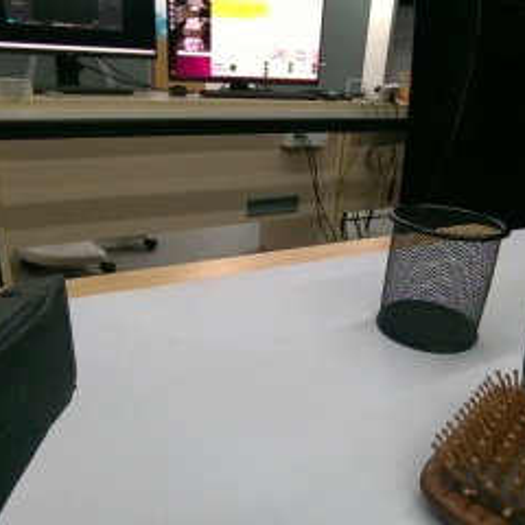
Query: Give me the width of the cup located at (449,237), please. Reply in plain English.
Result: The cup located at (449,237) is roughly 3.0 in across.
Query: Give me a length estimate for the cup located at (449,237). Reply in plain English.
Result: From one end to the other, the cup located at (449,237) is roughly 4.9 in.
